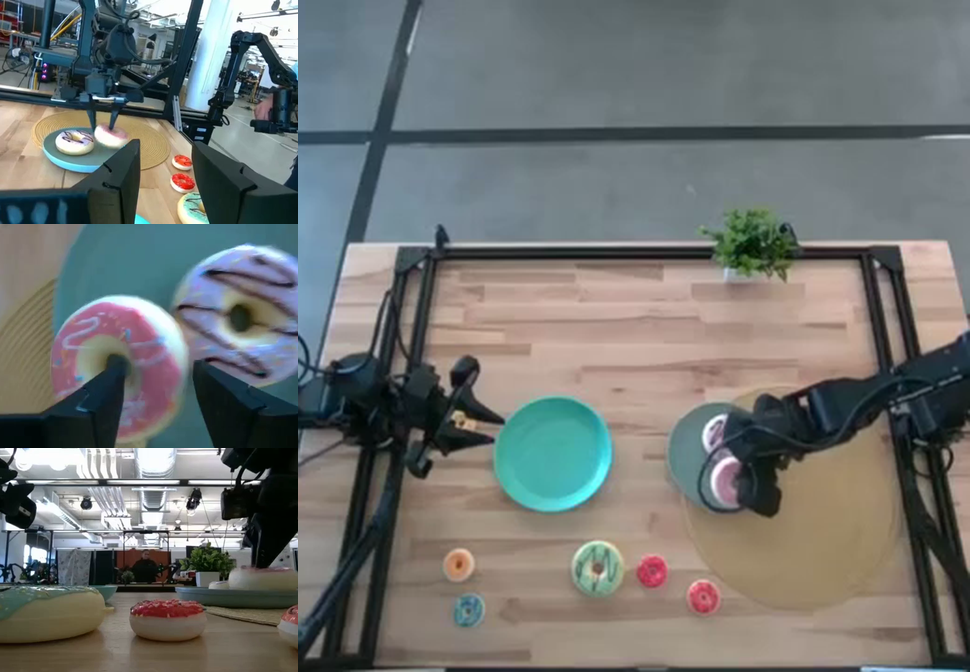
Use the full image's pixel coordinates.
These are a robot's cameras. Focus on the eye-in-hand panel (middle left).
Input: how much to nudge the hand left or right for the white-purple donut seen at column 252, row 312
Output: 2.1 inches to the right.
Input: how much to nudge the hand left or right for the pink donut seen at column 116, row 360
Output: 1.0 inches to the left.
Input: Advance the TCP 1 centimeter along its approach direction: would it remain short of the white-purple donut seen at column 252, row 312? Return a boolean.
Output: True
